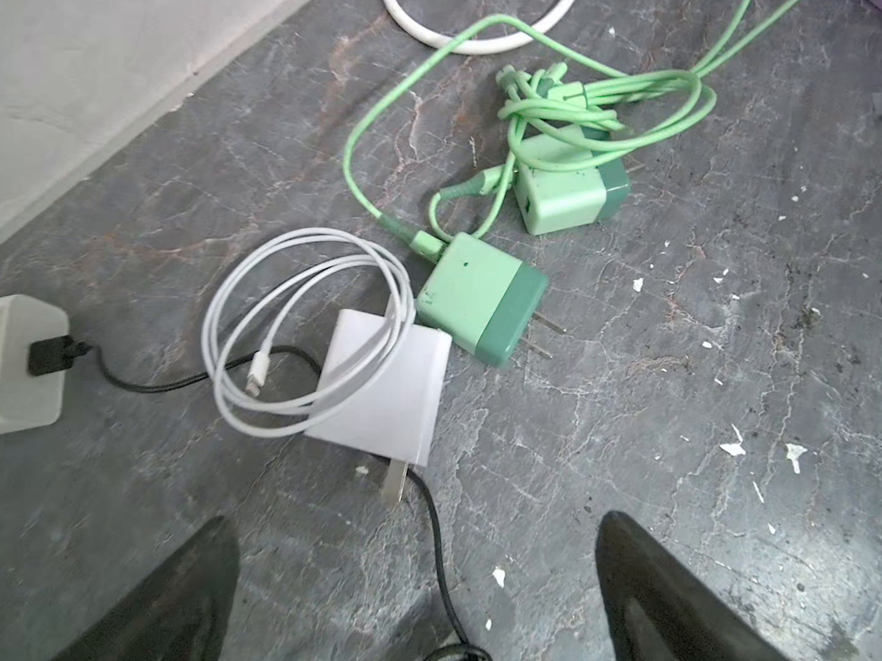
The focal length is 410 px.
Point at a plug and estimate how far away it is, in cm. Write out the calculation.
Pixel: (478, 299)
Edges: (433, 270), (527, 325)
Apparent size = √((527 − 433)² + (325 − 270)²) = 109 px
Actual size ≈ 4.5 cm
Distance from the camera = focal length × actual size ÷ apparent size = 410 × 4.5 ÷ 109 = 16.9 cm
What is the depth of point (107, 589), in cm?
17.6
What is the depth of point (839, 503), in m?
0.168
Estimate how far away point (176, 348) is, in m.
0.206
